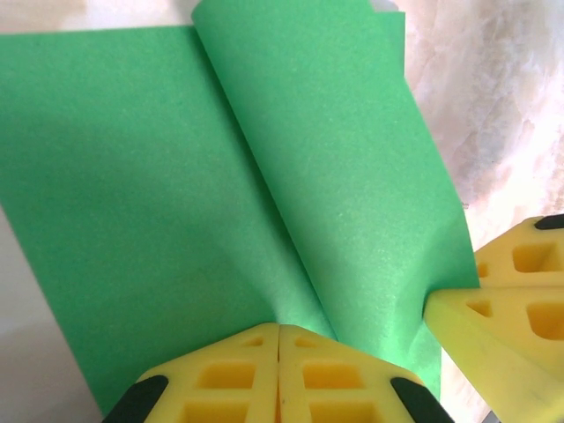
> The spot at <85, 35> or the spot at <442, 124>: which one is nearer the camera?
The spot at <85, 35>.
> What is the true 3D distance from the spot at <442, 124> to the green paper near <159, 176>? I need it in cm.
~10.2 cm.
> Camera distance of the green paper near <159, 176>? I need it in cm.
~6.3 cm.
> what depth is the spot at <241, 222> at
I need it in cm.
~7.6 cm.
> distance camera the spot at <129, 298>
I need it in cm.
~6.5 cm.
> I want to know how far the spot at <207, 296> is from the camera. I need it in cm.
~7.5 cm.
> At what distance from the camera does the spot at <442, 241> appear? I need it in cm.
~8.2 cm.
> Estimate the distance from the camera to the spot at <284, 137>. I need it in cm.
~6.8 cm.
